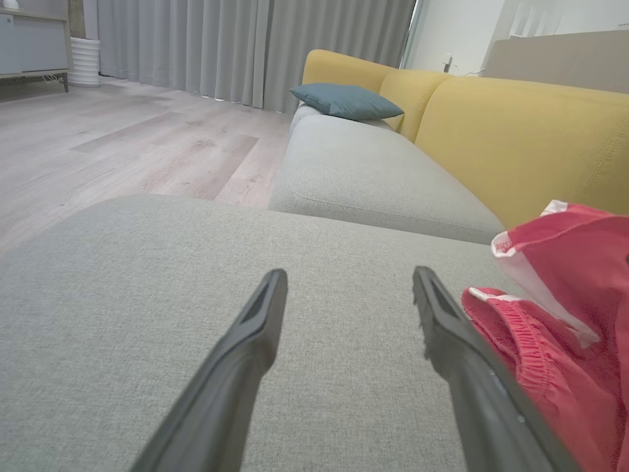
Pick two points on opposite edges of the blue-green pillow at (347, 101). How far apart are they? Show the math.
Actual size ~ 64.0 cm
Edges: (291, 92), (402, 111)
Size in the image = sqrt((402 - 291)**2 + (111 - 92)**2) = 113 px
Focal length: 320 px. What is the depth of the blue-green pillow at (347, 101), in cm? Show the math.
Depth = focal length * actual size / size in the image = 320 * 64.0 / 113 = 181.2 cm
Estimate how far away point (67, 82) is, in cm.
230.6
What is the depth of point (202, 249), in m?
0.34
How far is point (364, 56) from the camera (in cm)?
336.6
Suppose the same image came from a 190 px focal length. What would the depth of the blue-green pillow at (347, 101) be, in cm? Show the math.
Depth = focal length * actual size / size in the image = 190 * 64.0 / 113 = 107.6 cm
